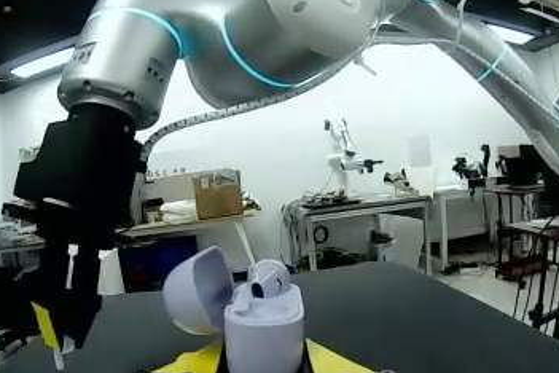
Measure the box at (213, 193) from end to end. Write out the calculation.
True size ~ 35.5 cm
Edges: (194, 196), (241, 190)
Apparent size = sqrt((241 - 194)**2 + (196 - 190)**2) = 47 px
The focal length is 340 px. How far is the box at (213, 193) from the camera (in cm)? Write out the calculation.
Depth = focal length * true size / apparent size = 340 * 35.5 / 47 = 256.8 cm
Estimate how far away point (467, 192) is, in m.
2.572
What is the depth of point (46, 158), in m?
0.208
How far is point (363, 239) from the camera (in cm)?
316.4
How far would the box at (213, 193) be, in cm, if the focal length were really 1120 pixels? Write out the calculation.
Depth = focal length * true size / apparent size = 1120 * 35.5 / 47 = 846.0 cm
